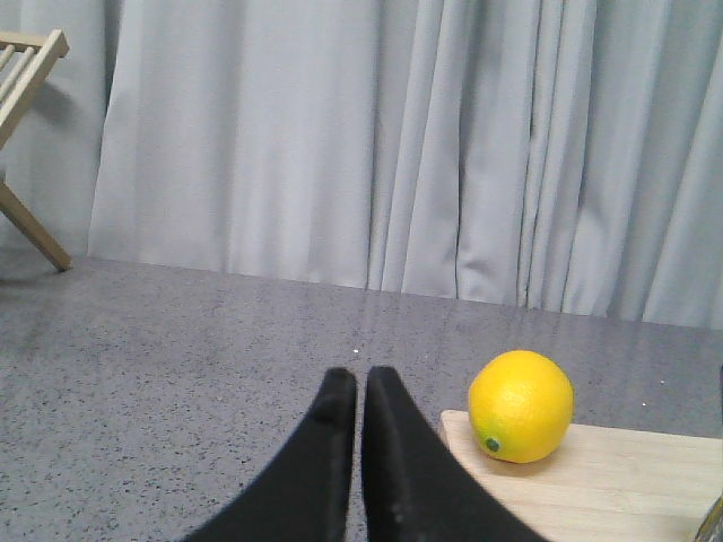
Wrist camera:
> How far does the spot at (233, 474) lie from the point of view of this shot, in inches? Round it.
14 inches
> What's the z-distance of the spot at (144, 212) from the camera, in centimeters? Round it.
72 centimeters
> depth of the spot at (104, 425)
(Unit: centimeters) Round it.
40 centimeters
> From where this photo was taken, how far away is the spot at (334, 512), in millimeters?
67 millimeters
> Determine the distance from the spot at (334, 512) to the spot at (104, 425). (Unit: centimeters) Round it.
39 centimeters
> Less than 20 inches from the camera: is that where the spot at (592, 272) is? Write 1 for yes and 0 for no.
0
